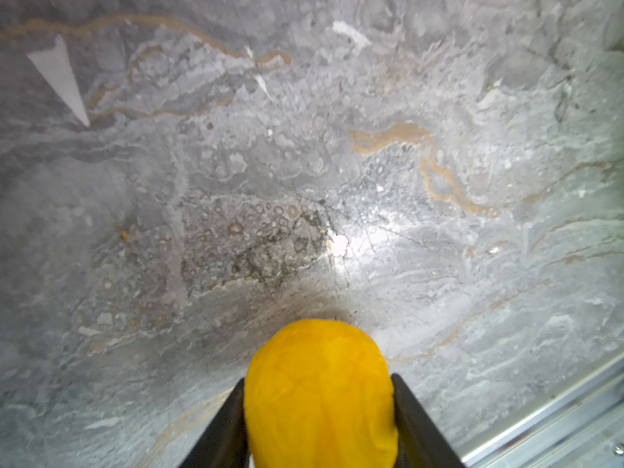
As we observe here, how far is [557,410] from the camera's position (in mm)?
162

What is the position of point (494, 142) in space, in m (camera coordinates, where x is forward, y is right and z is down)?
(0.104, 0.073, -0.034)

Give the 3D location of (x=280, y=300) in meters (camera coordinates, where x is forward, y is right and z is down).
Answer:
(0.103, -0.012, 0.025)

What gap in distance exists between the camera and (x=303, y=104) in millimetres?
87

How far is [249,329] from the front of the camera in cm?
10.4

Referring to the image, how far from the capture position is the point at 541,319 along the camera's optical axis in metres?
0.136

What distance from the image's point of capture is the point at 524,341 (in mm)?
138

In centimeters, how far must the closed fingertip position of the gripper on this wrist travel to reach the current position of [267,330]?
2.9

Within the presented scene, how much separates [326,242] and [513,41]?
97mm

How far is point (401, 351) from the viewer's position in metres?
0.122

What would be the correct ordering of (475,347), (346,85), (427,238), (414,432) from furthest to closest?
(475,347) → (427,238) → (346,85) → (414,432)

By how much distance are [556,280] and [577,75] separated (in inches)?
3.47

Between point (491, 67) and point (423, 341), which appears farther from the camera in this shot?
point (423, 341)

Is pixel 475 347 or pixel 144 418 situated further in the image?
pixel 475 347

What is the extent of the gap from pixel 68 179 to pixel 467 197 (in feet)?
0.460

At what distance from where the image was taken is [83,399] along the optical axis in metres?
0.098

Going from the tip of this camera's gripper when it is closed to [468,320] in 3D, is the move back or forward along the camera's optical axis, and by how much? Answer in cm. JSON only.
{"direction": "forward", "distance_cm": 3.3}

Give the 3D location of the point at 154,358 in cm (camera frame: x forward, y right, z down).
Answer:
(9.9, -5.9, 4.4)

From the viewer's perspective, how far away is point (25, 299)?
0.086 meters

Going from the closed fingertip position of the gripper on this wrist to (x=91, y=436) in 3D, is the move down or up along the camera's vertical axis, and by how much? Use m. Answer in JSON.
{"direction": "down", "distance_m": 0.020}

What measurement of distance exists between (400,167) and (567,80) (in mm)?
77

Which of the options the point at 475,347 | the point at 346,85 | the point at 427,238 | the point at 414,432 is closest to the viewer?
the point at 414,432

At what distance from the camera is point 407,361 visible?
12.4cm

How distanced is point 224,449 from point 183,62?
0.328 ft

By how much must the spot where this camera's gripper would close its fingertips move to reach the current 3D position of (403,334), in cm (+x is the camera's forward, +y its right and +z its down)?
(2.7, 4.1, -1.0)

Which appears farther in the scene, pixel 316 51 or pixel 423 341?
pixel 423 341
